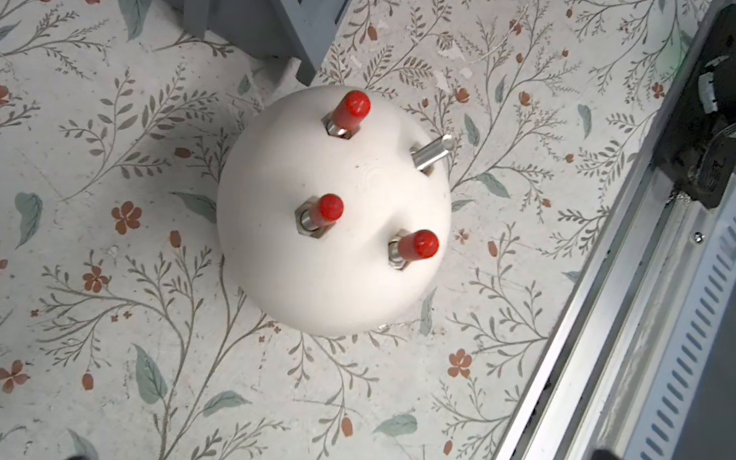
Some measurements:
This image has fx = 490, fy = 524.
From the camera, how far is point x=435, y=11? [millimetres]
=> 371
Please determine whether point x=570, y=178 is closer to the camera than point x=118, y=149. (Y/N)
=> N.
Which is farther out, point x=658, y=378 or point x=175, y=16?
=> point x=658, y=378
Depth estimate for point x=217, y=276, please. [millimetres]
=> 284
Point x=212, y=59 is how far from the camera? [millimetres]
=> 300
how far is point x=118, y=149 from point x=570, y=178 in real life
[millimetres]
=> 330
